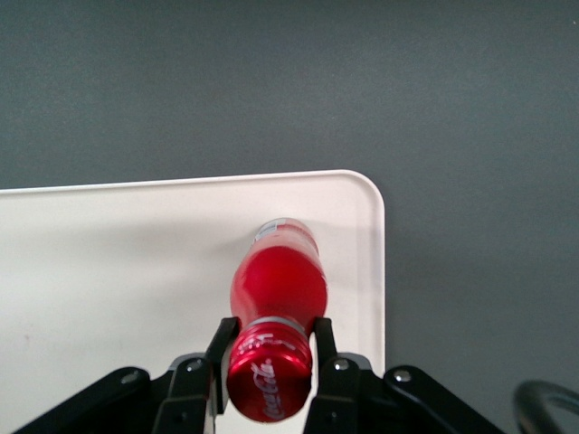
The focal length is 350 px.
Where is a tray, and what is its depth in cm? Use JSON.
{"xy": [118, 270], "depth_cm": 28.9}
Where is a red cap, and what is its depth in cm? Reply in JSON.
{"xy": [270, 363], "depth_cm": 10.9}
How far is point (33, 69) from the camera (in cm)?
25.8
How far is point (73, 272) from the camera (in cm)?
28.7
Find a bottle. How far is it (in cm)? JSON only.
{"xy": [278, 285], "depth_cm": 15.1}
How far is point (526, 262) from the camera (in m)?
0.305
